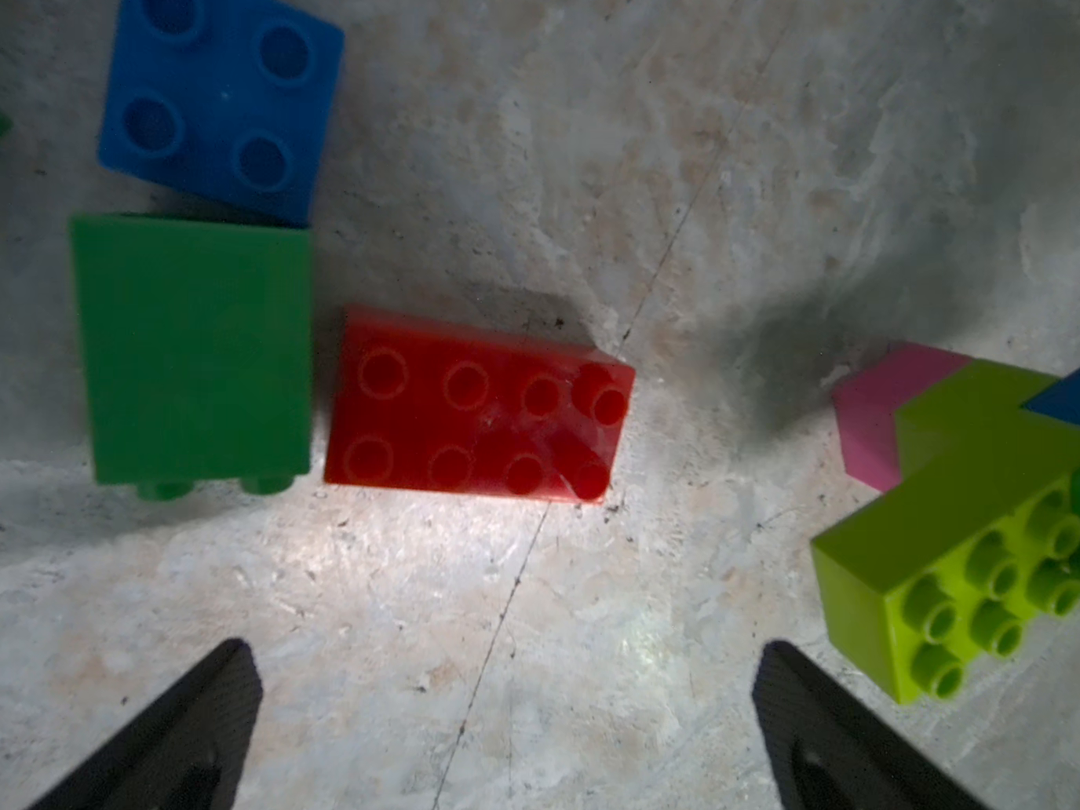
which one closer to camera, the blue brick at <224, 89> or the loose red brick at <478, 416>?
That would be the blue brick.
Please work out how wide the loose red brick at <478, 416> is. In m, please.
0.03 metres, roughly.
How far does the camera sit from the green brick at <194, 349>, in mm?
It's about 81 millimetres away.
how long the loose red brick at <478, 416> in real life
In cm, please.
6 centimetres end to end.
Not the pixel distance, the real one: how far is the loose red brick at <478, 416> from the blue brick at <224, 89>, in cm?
Roughly 7 centimetres.
